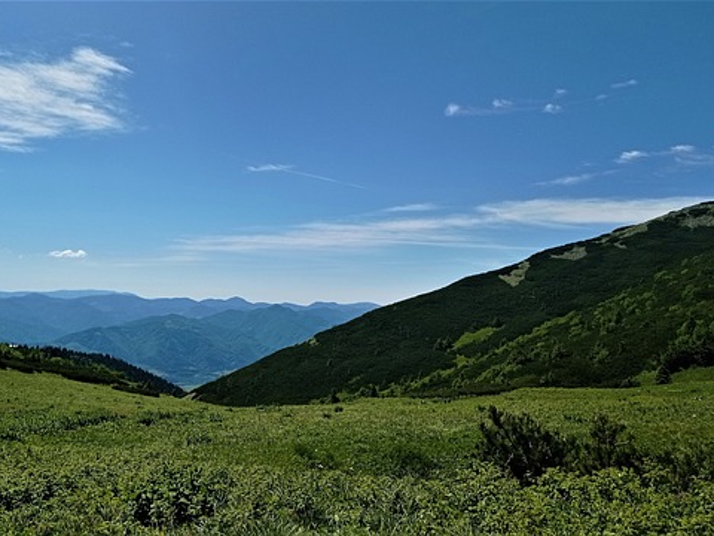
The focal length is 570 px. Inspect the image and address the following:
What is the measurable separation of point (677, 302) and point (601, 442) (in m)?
73.3

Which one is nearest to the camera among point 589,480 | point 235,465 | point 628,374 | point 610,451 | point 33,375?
point 589,480

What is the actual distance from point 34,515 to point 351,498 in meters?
7.12

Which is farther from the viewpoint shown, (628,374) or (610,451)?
(628,374)

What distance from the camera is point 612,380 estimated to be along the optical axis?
64.1 m

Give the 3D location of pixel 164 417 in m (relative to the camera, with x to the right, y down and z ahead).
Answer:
(-13.77, 10.68, 39.69)

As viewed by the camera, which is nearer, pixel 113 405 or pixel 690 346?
pixel 113 405

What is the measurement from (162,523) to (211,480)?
129 inches

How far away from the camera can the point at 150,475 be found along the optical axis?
1529cm

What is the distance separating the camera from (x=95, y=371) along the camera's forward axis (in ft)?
239

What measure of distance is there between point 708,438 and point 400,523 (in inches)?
583

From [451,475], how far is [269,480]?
767 centimetres

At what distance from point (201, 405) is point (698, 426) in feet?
141

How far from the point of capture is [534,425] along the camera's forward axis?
18.9 meters

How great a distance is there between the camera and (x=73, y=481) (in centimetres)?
1567

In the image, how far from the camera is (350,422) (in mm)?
34680

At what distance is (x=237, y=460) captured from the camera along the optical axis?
2297 centimetres

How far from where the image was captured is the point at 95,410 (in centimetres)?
3867

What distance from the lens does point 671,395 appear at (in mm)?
40181

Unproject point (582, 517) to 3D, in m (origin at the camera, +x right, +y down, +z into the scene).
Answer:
(4.14, 4.60, 10.67)

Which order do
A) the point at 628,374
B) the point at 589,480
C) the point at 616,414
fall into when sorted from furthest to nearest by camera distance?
the point at 628,374 > the point at 616,414 > the point at 589,480

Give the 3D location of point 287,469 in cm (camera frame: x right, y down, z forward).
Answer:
(-257, 746, 2080)

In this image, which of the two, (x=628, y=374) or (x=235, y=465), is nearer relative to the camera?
(x=235, y=465)
